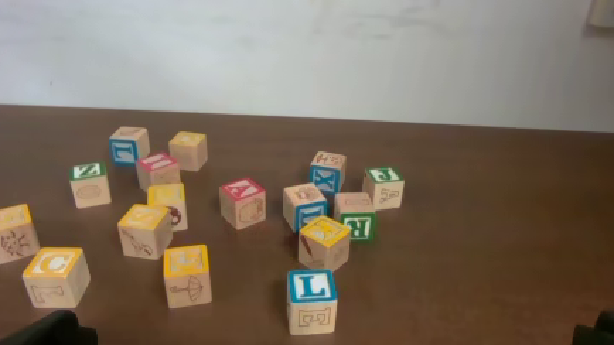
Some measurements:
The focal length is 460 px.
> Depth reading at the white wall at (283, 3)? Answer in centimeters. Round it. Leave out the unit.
56
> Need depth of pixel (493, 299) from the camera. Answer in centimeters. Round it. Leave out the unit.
35
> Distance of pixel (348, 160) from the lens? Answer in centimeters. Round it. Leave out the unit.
54
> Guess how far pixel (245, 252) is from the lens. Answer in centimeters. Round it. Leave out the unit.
38
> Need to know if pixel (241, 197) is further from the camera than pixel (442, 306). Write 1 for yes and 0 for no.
1
